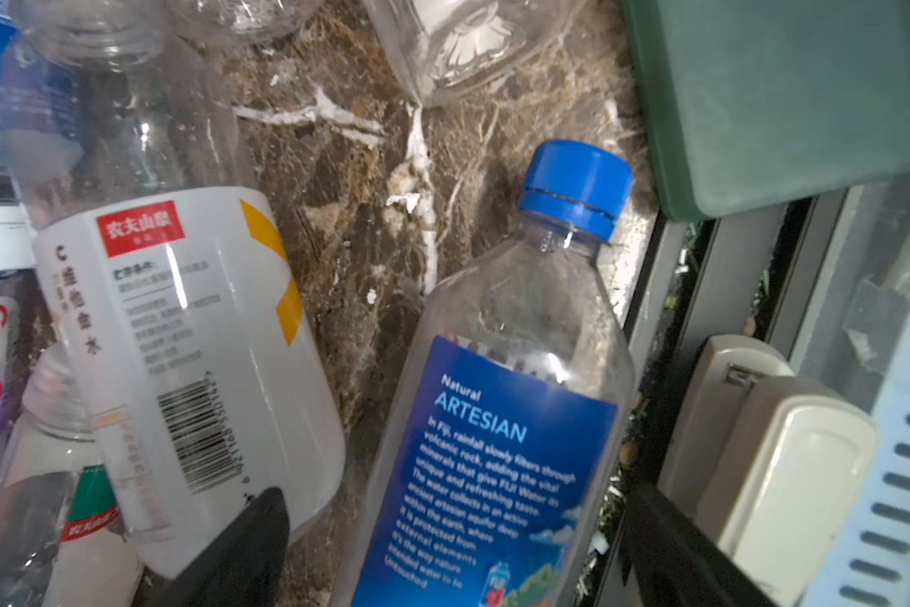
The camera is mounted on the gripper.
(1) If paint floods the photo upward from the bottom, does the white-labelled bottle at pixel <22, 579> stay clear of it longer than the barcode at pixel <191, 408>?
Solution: No.
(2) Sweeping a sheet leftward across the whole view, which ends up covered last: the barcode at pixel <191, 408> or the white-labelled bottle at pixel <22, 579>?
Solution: The white-labelled bottle.
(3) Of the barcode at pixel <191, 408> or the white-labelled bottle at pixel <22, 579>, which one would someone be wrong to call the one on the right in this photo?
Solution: The white-labelled bottle.
